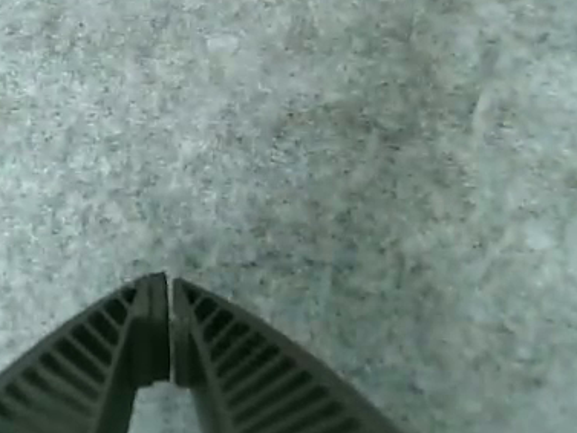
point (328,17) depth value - 17.4cm
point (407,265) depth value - 16.2cm
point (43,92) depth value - 16.2cm
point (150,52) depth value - 16.7cm
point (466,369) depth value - 15.9cm
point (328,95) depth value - 16.9cm
